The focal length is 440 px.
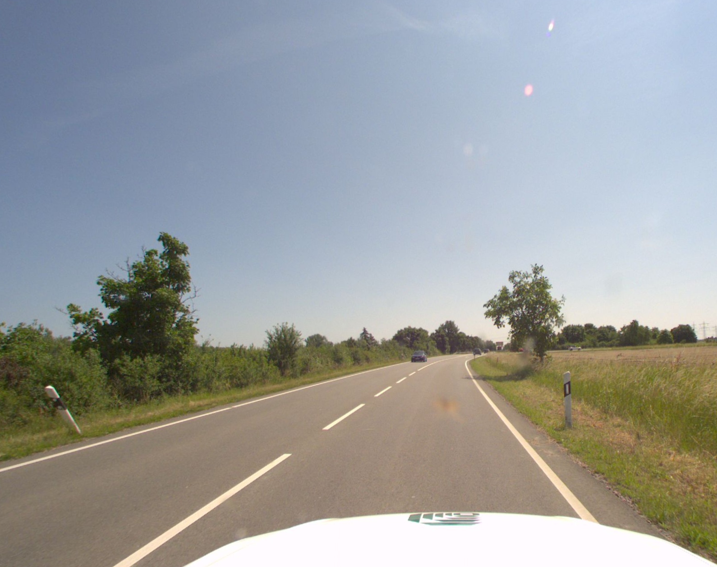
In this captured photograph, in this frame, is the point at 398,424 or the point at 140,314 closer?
the point at 398,424

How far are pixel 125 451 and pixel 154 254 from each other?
13.9m

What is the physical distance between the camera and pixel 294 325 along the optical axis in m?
26.9

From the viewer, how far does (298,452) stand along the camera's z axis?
21.6 feet

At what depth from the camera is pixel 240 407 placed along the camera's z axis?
12305 millimetres

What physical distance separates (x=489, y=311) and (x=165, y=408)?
16.3 m

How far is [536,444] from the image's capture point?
6.18 metres

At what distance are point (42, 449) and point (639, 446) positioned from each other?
9352 millimetres

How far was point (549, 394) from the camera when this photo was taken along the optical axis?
43.1ft

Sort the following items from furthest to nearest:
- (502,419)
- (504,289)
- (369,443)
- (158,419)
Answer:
(504,289) > (158,419) > (502,419) > (369,443)

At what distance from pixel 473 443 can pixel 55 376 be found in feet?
36.7

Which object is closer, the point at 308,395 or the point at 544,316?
the point at 308,395

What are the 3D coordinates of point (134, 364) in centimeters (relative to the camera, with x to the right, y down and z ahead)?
(-738, 280, 1619)

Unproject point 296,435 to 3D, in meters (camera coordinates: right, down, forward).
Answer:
(-1.09, 2.74, 8.03)

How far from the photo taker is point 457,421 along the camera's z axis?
872 cm

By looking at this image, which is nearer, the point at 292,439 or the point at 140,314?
the point at 292,439

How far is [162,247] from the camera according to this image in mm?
18341

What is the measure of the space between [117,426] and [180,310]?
941cm

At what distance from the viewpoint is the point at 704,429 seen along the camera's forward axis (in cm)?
539

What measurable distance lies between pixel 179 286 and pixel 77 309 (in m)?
3.46

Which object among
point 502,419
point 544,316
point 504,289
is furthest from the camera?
point 504,289

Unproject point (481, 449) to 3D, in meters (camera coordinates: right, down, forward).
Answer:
(1.86, 2.46, 6.16)

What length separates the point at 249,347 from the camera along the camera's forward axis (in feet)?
97.4
